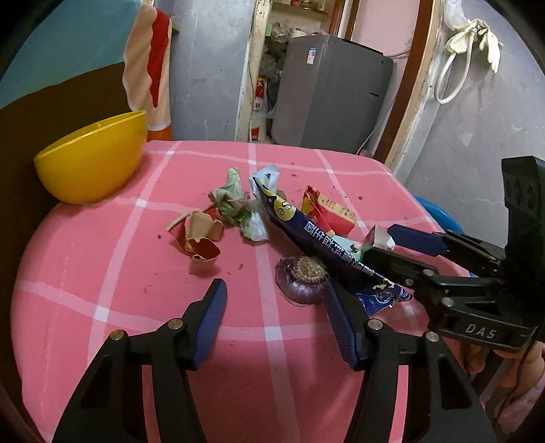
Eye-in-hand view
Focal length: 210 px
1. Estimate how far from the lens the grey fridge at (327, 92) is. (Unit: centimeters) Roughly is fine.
89
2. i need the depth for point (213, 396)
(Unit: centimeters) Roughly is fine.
8
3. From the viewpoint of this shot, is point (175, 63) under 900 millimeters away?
yes
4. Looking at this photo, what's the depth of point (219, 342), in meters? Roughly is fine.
0.10
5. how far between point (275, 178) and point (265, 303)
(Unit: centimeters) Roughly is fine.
9
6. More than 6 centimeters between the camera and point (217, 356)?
yes
